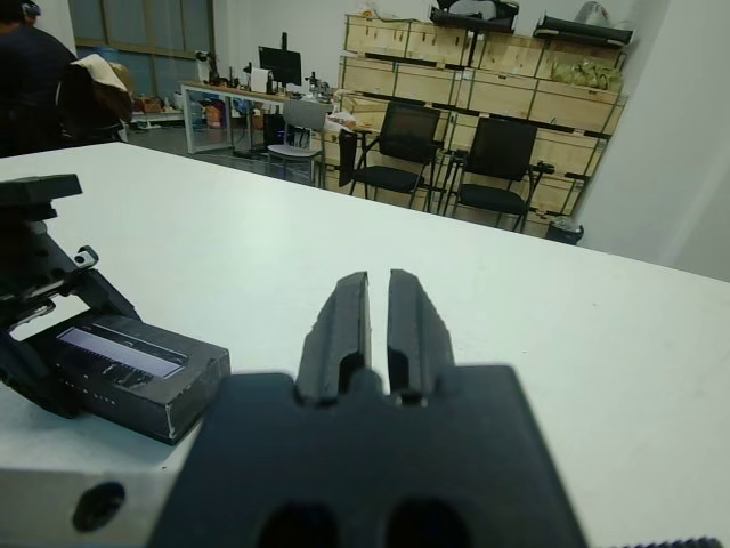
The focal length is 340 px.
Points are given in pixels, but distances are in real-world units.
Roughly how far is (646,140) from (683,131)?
0.193 m

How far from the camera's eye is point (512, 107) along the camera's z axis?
2.370 meters

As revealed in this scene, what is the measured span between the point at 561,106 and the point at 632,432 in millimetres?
2645

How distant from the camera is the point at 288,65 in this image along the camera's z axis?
3.519 meters

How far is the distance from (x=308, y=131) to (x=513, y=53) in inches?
66.71

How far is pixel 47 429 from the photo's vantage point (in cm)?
19.9

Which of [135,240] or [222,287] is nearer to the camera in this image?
[222,287]

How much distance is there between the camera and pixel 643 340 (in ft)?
1.230

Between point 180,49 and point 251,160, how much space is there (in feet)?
7.209

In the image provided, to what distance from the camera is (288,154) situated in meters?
2.566

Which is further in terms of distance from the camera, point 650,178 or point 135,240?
point 650,178

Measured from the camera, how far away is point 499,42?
2.403 m

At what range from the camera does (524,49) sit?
2.369m

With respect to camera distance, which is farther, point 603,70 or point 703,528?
point 603,70

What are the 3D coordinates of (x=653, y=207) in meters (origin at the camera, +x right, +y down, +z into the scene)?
(1.795, -0.558, 2.178)

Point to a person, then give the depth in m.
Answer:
[29,80], 1.579 m

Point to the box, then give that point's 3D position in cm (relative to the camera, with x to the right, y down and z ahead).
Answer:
(138, 378), at (-14.1, 5.1, 20.0)

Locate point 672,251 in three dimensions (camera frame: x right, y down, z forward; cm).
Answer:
(195.3, -27.3, 221.0)

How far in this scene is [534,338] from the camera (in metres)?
0.352
